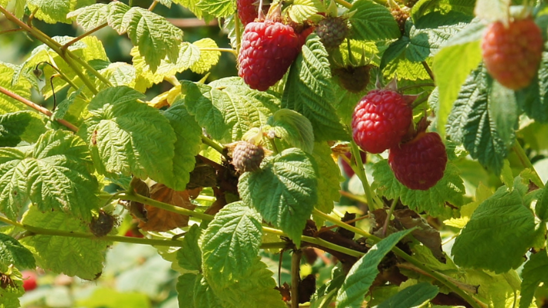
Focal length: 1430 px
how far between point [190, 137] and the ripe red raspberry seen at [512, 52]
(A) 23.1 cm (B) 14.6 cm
B
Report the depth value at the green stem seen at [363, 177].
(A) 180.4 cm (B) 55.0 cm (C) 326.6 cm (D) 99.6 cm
B
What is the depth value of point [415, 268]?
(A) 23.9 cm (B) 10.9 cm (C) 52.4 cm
C
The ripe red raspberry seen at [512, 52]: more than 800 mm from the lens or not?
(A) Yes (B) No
B
